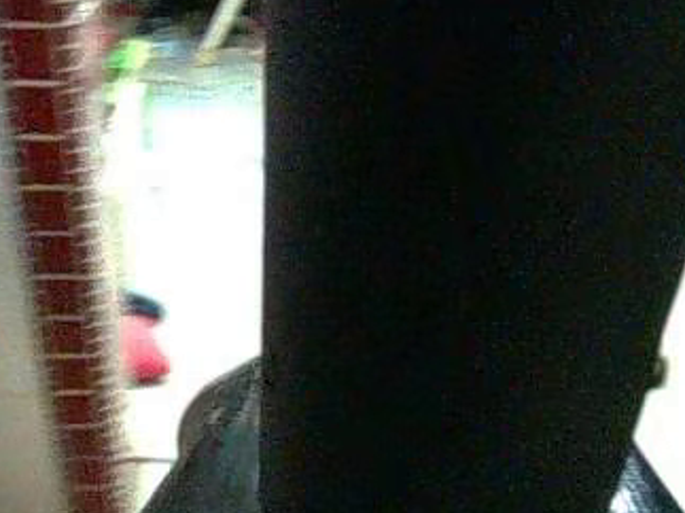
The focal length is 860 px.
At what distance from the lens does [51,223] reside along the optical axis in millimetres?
812

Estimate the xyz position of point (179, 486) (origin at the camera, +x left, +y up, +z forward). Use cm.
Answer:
(1.3, -1.8, 6.6)

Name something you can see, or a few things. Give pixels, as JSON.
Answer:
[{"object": "thick dark handle", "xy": [518, 208]}]

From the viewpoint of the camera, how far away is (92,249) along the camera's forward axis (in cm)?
83.9

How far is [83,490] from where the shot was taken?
3.209 ft

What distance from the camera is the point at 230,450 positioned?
0.223 ft

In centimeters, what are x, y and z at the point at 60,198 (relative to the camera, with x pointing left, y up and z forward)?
(26.2, 5.4, 80.1)

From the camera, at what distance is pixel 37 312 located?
0.859 metres

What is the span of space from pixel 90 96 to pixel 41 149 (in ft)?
0.244

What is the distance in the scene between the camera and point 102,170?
85.9 centimetres

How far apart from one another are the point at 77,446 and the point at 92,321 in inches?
6.73

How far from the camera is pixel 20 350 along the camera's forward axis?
0.888 m

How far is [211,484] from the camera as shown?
0.065 metres
